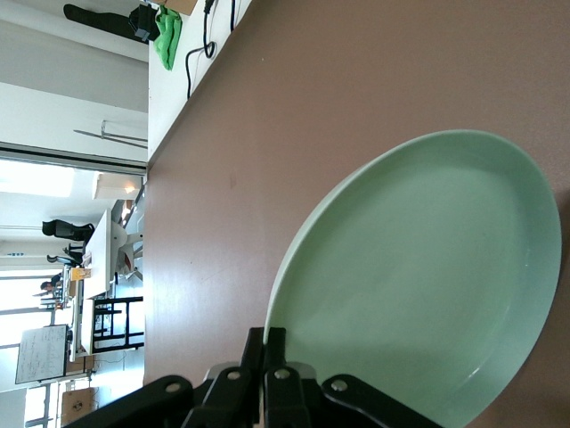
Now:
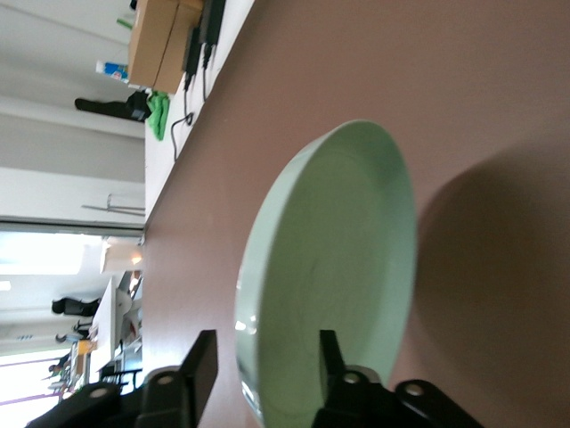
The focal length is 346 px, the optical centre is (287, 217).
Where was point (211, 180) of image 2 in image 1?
[236, 129]
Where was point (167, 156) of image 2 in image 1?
[179, 89]
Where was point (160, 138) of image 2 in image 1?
[169, 67]
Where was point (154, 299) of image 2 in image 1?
[156, 243]
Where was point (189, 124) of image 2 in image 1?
[209, 56]
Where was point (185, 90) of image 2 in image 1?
[206, 13]
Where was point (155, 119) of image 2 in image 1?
[164, 44]
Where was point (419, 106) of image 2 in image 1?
out of view
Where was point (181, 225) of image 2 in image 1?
[193, 172]
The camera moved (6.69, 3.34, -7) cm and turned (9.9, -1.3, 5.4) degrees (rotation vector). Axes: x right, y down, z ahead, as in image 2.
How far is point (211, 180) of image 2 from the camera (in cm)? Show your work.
In image 1: (236, 129)
Lens distortion: small
Without the rotation = (236, 129) rotated by (-9.9, 1.3, -5.4) degrees = (240, 195)
Disparity in x = 240 - 211 = 29 px
Pixels from centre = 240 - 287 = -47 px
Depth = (focal length * move right - pixels from centre * move ahead) / disparity = (346 * 6.69 - (-47) * (-7)) / 29 = (2314.74 - 329) / 29 = 1985.74 / 29 = 68.5 cm
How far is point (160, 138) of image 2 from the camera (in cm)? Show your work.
In image 1: (169, 67)
Lens distortion: small
Without the rotation = (169, 67) rotated by (-9.9, 1.3, -5.4) degrees = (174, 145)
Disparity in x = 174 - 160 = 14 px
Pixels from centre = 174 - 287 = -113 px
Depth = (focal length * move right - pixels from centre * move ahead) / disparity = (346 * 6.69 - (-113) * (-7)) / 14 = (2314.74 - 791) / 14 = 1523.74 / 14 = 108.8 cm
